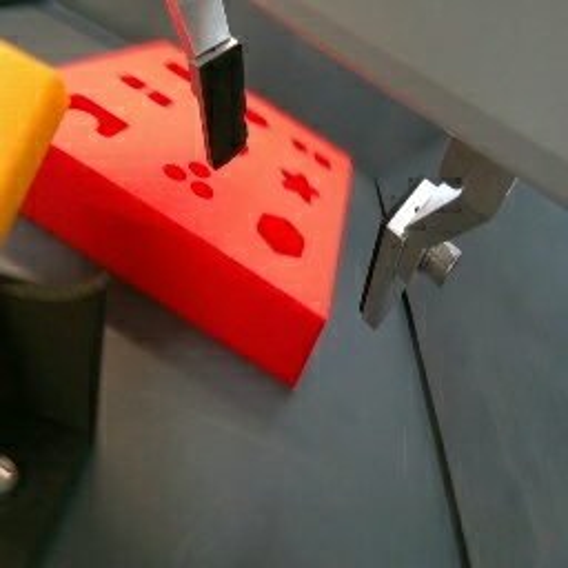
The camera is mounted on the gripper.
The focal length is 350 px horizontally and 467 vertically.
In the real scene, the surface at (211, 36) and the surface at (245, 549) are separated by 16.9 centimetres, point to point.
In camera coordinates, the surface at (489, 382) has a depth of 24.9 centimetres.
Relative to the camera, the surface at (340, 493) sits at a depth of 19.6 centimetres.
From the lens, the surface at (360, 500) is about 19.9 centimetres away.
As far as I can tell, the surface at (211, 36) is 13.7 centimetres from the camera.
